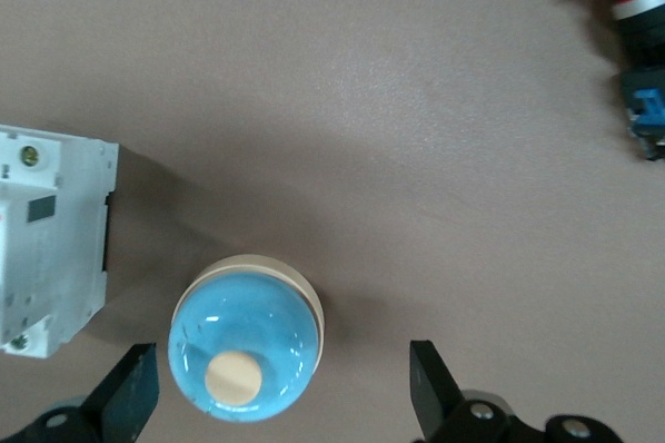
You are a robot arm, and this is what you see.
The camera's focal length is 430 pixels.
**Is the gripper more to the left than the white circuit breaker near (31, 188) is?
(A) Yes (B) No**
(B) No

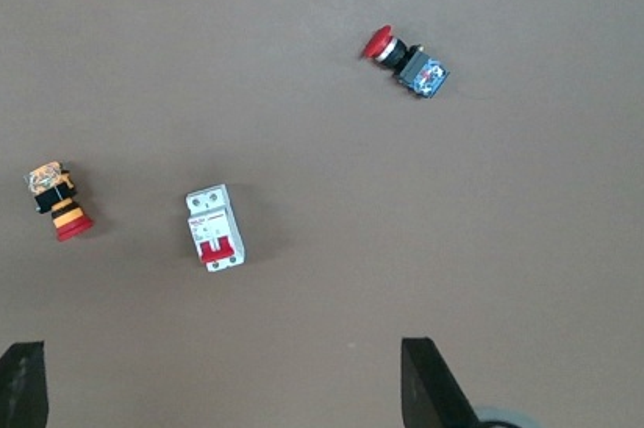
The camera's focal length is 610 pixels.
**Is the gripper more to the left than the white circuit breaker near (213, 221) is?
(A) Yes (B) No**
(B) No

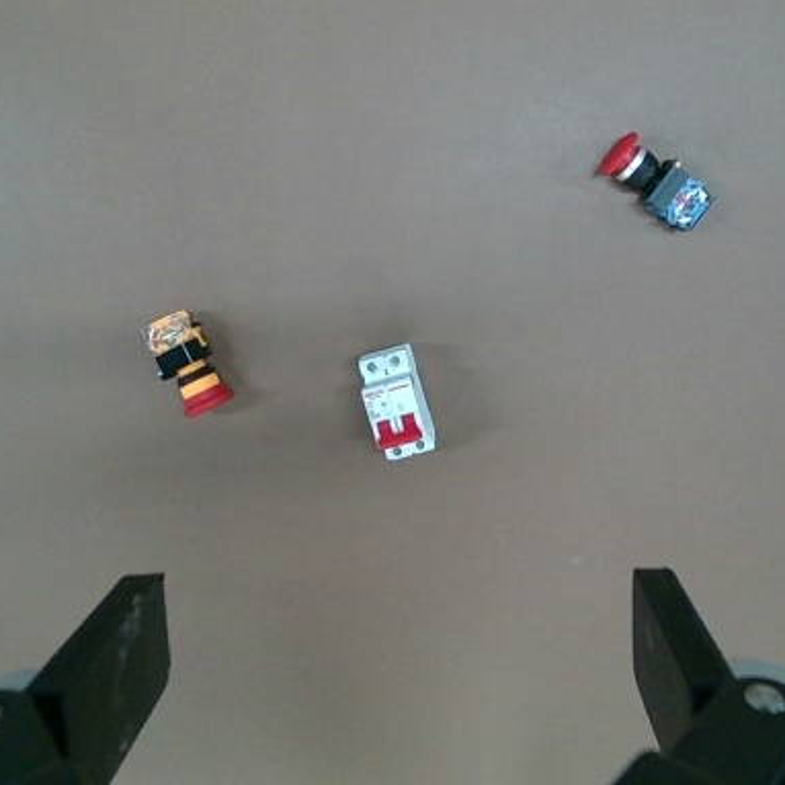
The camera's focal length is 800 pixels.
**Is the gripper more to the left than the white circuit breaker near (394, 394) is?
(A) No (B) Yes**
(A) No

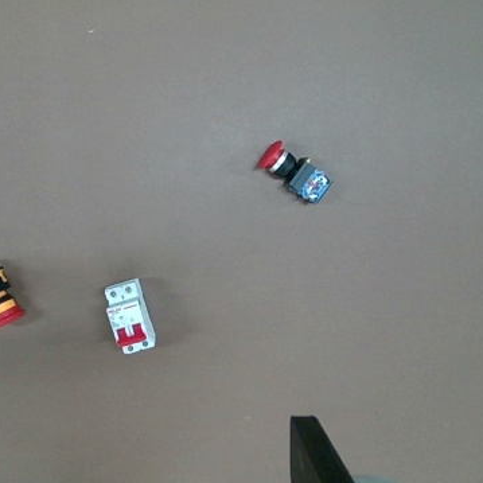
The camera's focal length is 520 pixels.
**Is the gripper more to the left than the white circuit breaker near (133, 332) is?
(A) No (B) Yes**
(A) No

